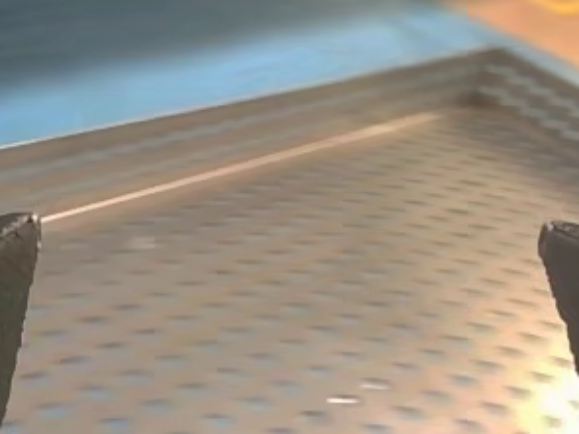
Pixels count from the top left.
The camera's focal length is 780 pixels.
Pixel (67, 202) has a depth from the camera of 334 millimeters.
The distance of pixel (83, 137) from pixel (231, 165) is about 85 millimeters.
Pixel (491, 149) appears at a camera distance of 448 millimeters.
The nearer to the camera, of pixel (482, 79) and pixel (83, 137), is pixel (83, 137).
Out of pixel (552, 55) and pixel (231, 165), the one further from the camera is pixel (552, 55).
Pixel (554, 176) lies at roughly 432 millimeters from the camera.
